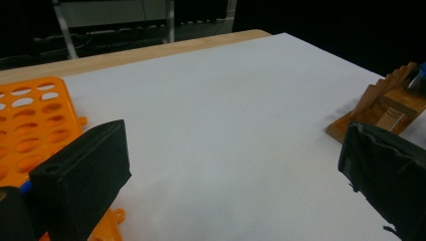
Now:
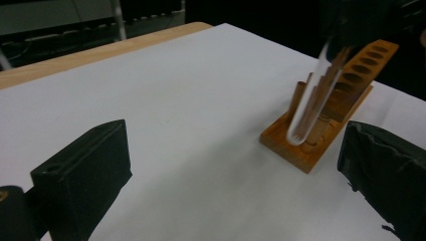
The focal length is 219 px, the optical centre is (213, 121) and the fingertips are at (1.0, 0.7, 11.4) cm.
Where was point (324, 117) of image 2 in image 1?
[395, 114]
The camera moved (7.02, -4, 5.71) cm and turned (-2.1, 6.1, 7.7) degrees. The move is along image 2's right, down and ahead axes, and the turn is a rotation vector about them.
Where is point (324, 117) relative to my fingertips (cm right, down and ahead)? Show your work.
Same point in image 1: (395, 114)
Lens distortion: small, but the shift is too small to rely on once the turn is undone
Depth by eye ~ 20.8 cm
Right of the camera = (x - centre x) * depth / focal length = (324 - 213) * 20.8 / 219 = 10.5 cm
Down from the camera = (y - centre y) * depth / focal length = (117 - 121) * 20.8 / 219 = -0.4 cm
From the fingertips = (right, down, depth) - fingertips = (10.5, -0.4, 20.8) - (1.0, 0.7, 11.4) = (9.5, -1.1, 9.4) cm
If I closed now, would that point be between the fingertips? no
